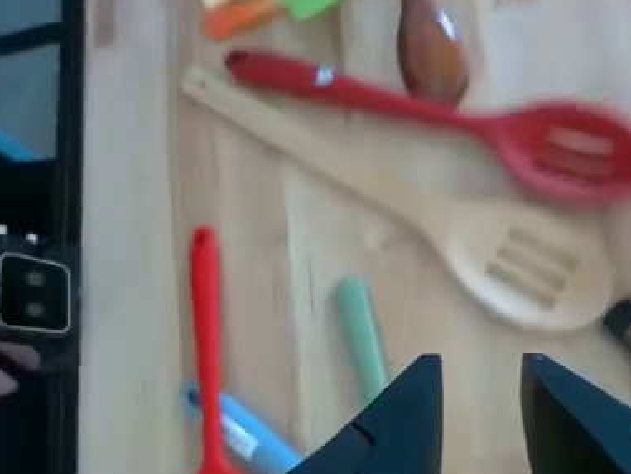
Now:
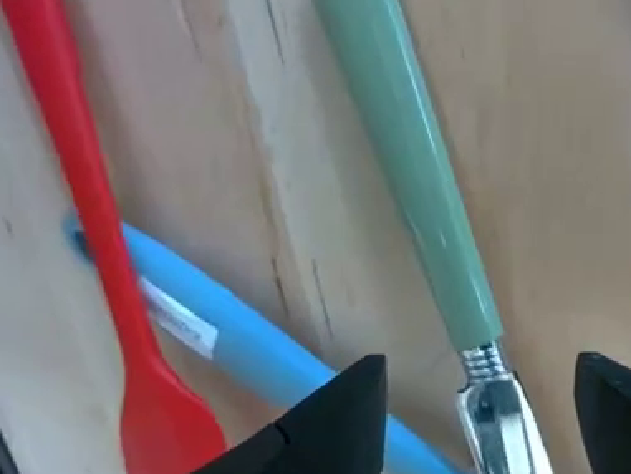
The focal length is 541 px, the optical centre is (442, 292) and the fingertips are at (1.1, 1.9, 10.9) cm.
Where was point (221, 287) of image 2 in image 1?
[263, 424]
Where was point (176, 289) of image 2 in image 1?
[241, 421]
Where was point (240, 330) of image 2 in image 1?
[269, 445]
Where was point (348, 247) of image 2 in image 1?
[331, 409]
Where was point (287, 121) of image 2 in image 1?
[311, 346]
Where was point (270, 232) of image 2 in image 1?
[292, 402]
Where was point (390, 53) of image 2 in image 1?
[362, 316]
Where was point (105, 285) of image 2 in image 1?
[203, 416]
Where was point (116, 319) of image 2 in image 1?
[204, 433]
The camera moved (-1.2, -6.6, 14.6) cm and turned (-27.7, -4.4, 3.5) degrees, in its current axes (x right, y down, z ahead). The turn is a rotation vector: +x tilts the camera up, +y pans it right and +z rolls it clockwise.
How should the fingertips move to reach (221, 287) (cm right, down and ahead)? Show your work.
Match in image 1: (263, 424)
Lens distortion: small
Without the rotation = (263, 424) rotated by (27.7, 4.4, -3.5) degrees = (309, 167)
Shift in y = 167 − 287 = -120 px
Pixels from centre = 167 − 292 = -125 px
Depth = (focal length × move down − pixels from centre × move ahead) / shift = (541 × (-6.6) − (-125) × 14.6) / (-120) = (-3570.6 − (-1825)) / (-120) = -1745.6 / (-120) = 14.5 cm
Right of the camera = (x − centre x) × depth / focal length = (221 − 442) × 14.5 / 541 = -5.9 cm
Down from the camera = (y − centre y) × depth / focal length = (287 − 292) × 14.5 / 541 = -0.1 cm
From the fingertips = (right, down, depth) − fingertips = (-5.9, -0.1, 14.5) − (1.1, 1.9, 10.9) = (-7.0, -2.0, 3.6) cm
Would closing now pinch that exact spot? no
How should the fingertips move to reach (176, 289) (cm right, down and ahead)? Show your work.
Match in image 1: (241, 421)
Lens distortion: small
Without the rotation = (241, 421) rotated by (27.7, 4.4, -3.5) degrees = (288, 165)
Shift in y = 165 − 289 = -124 px
Pixels from centre = 165 − 292 = -127 px
Depth = (focal length × move down − pixels from centre × move ahead) / shift = (541 × (-6.6) − (-127) × 14.6) / (-124) = (-3570.6 − (-1854.2)) / (-124) = -1716.4 / (-124) = 13.8 cm
Right of the camera = (x − centre x) × depth / focal length = (176 − 442) × 13.8 / 541 = -6.8 cm
Down from the camera = (y − centre y) × depth / focal length = (289 − 292) × 13.8 / 541 = -0.1 cm
From the fingertips = (right, down, depth) − fingertips = (-6.8, -0.1, 13.8) − (1.1, 1.9, 10.9) = (-7.9, -2.0, 2.9) cm
Would closing now pinch that exact spot? no
